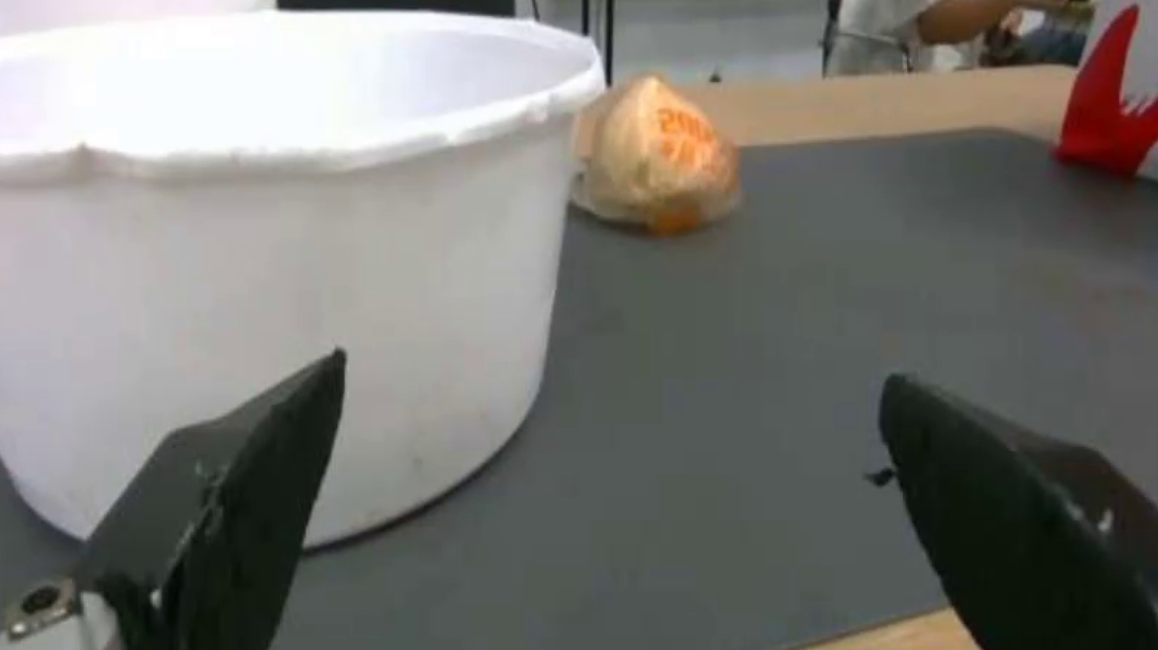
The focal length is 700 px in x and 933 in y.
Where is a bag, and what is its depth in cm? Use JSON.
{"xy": [659, 172], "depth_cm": 38.0}
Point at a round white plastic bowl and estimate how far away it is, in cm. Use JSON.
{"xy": [140, 218], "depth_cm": 14.1}
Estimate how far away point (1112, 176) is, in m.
0.504
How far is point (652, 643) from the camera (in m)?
0.180
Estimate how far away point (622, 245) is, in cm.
38.6
